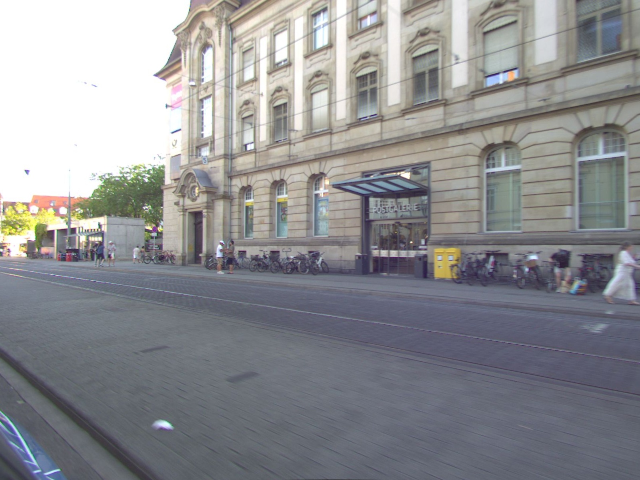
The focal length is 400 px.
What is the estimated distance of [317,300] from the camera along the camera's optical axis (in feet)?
36.8

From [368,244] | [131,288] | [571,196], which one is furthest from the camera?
[368,244]

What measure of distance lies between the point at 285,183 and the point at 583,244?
656 inches

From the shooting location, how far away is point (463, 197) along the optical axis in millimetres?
16564

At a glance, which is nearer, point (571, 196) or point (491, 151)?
point (571, 196)

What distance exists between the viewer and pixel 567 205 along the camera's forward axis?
45.8 ft

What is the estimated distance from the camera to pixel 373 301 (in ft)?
35.0

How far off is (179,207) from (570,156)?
2697 cm

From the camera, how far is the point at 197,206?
29370mm

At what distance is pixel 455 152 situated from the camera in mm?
16907

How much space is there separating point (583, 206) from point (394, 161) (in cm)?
808

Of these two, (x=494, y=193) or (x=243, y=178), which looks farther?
(x=243, y=178)

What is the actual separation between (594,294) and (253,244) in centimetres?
1924

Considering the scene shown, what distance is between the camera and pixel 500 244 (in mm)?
15270

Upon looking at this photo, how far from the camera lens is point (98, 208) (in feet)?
185

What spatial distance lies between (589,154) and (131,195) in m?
48.6

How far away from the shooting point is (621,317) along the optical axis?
7.77 m

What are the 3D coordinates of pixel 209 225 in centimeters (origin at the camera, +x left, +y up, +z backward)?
(778, 101, -2853)

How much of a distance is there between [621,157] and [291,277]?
14.1 meters

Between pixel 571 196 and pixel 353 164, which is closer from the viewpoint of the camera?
pixel 571 196

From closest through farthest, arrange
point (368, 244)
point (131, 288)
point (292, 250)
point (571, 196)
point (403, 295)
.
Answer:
point (403, 295) → point (571, 196) → point (131, 288) → point (368, 244) → point (292, 250)

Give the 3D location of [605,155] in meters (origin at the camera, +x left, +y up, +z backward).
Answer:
(-10.00, 2.88, -13.55)

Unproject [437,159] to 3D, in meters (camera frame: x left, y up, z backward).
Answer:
(-5.23, 3.48, -17.46)
